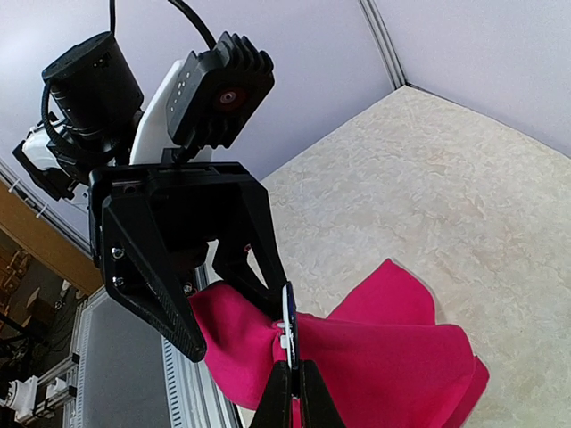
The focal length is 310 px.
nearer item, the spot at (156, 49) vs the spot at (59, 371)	spot at (156, 49)
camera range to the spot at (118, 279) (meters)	0.144
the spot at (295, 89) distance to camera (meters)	0.736
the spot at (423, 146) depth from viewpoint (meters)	0.580
